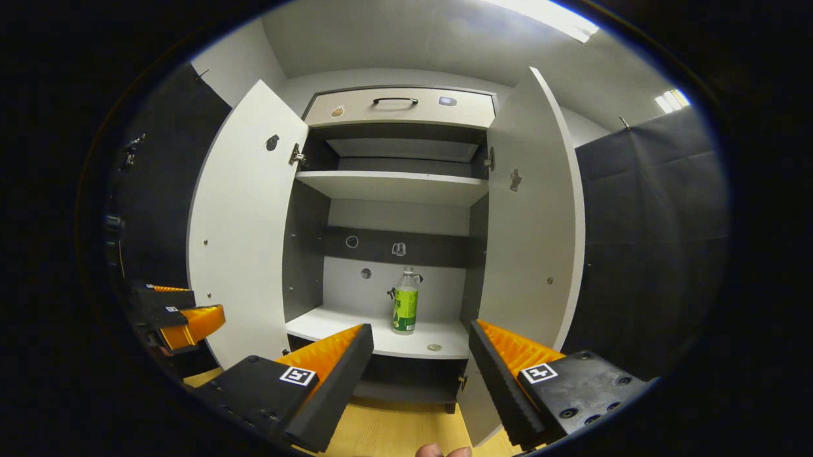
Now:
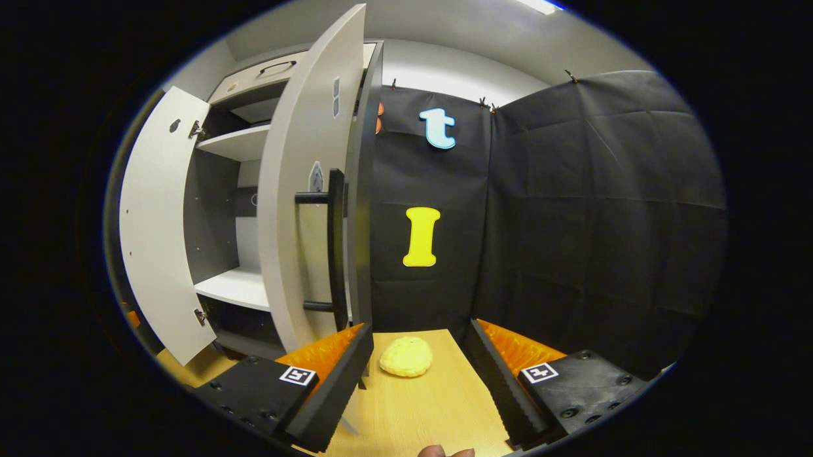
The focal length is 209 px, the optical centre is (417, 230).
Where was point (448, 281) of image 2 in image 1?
hidden
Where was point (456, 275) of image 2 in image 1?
hidden
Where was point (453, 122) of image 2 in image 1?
hidden
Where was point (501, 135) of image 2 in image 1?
hidden
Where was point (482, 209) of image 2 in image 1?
hidden
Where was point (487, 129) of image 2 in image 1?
hidden
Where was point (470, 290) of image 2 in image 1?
hidden
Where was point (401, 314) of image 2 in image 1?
hidden
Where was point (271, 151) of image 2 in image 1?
[581, 258]
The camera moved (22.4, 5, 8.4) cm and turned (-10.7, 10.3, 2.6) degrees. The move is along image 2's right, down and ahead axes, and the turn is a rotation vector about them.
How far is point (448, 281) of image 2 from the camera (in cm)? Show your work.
Same point in image 1: hidden, so can't triangulate
Depth ≈ 110.0 cm
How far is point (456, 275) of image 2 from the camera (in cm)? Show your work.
Same point in image 1: hidden, so can't triangulate
Depth ≈ 110.7 cm
